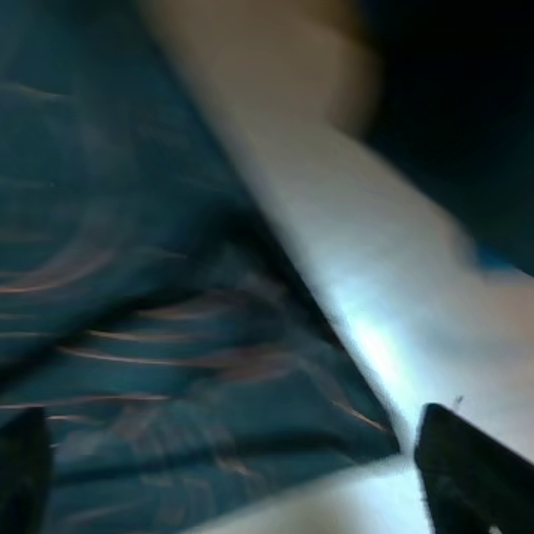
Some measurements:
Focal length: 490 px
Question: Is the navy cloth near (0, 189) found on the right side of the jaws from the camera's view?
Answer: no

Question: How far in front of the end effector tip, along its axis, is the navy cloth near (0, 189)? Measure in centimeters. Round it. Say it as you would aloud.
Answer: ten centimetres

Question: Would the jaws have to travel up or down in the wrist-cam image to be aimed directly at the navy cloth near (0, 189)?
Answer: up

